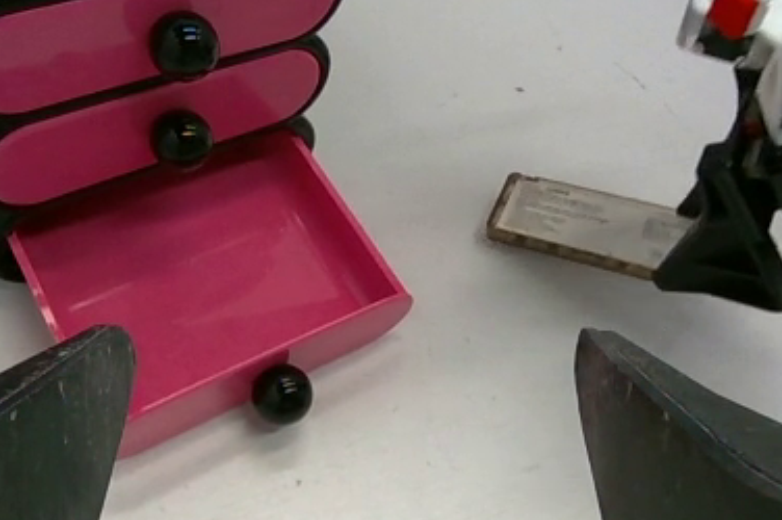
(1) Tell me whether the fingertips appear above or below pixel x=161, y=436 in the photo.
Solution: above
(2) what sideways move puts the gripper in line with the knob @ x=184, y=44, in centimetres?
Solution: 7.9 centimetres to the left
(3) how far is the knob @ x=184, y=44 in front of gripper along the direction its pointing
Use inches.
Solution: 8.1 inches
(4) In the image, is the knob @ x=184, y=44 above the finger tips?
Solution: yes
